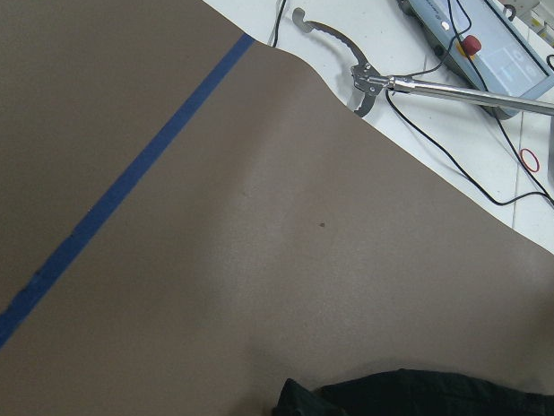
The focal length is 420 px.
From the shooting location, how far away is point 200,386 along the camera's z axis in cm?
21.7

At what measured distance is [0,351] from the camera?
18.7 cm

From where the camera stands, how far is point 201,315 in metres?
0.232

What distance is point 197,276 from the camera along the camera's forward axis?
9.45 inches

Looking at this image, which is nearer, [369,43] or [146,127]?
[146,127]

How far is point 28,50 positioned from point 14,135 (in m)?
0.061

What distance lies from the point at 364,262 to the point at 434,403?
3.93 inches

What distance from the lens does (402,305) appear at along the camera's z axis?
295 millimetres

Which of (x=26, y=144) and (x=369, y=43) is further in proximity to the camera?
(x=369, y=43)

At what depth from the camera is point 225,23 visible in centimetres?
33.3

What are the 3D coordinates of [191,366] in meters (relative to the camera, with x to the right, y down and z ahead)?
(-0.045, 0.083, 0.219)

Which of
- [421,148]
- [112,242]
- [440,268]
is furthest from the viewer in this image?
[421,148]

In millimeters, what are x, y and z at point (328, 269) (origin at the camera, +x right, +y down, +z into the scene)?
(35, 41, 281)

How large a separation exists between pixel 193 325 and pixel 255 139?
13.7cm

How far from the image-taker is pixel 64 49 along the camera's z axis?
0.263 m

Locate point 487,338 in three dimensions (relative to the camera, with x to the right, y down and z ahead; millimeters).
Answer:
(161, 100, 317)

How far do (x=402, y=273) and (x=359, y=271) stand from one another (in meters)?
0.038

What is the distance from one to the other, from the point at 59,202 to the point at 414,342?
9.47 inches

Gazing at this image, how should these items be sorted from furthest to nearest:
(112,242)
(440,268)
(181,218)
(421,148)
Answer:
(421,148) > (440,268) > (181,218) > (112,242)

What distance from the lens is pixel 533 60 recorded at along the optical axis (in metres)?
0.742

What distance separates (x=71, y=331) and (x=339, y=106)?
0.258 metres

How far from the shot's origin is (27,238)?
21.0cm

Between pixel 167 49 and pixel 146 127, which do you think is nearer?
pixel 146 127
